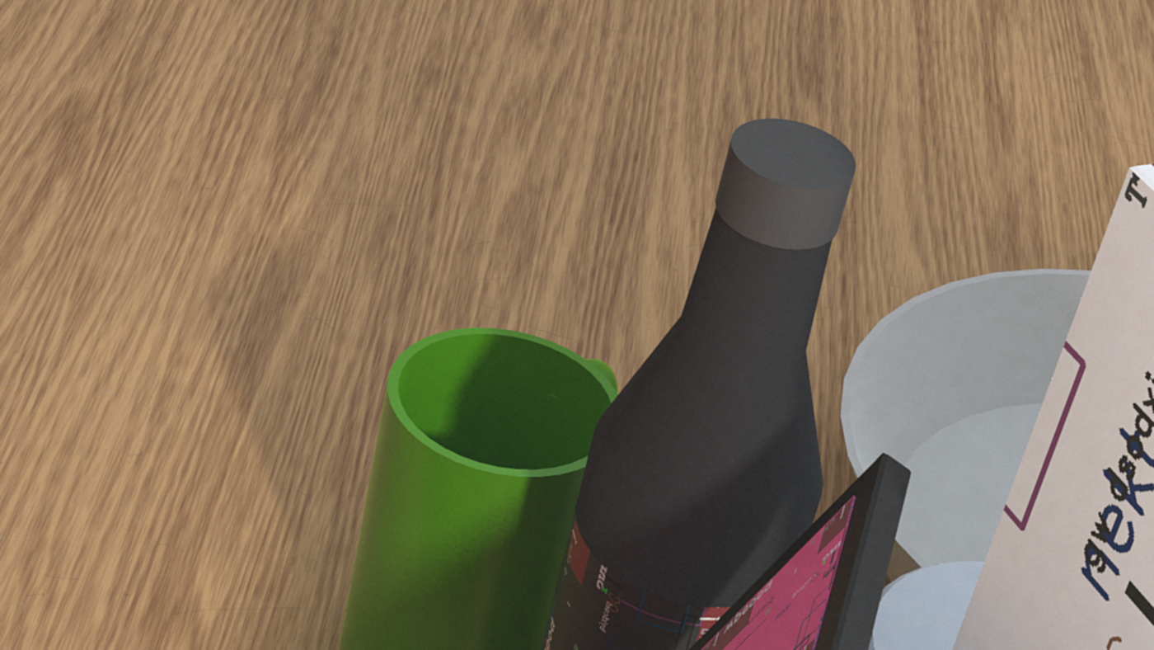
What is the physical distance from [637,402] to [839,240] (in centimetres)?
39.2

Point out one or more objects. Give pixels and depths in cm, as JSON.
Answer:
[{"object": "bottle", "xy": [712, 415], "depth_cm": 62.4}]

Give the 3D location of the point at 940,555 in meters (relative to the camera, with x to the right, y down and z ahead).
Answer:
(0.121, 0.077, 0.860)

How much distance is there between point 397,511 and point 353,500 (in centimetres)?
11.7

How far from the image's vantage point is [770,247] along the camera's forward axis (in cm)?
60.2

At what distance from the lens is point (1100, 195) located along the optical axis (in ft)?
3.55

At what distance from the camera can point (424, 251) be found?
3.135 ft

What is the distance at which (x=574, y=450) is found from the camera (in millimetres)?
757

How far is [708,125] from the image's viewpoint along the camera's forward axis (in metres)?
1.07

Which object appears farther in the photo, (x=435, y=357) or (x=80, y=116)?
(x=80, y=116)

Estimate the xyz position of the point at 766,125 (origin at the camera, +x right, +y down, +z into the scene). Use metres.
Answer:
(0.045, -0.047, 0.611)

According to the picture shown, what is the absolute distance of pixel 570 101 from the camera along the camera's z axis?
106.4 cm

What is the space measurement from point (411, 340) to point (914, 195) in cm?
25.1

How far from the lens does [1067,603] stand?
506mm

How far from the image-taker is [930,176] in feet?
3.51

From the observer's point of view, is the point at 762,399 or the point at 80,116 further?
the point at 80,116

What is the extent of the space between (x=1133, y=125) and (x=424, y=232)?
353mm

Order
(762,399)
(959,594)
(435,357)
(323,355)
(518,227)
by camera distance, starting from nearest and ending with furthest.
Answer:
(762,399)
(959,594)
(435,357)
(323,355)
(518,227)
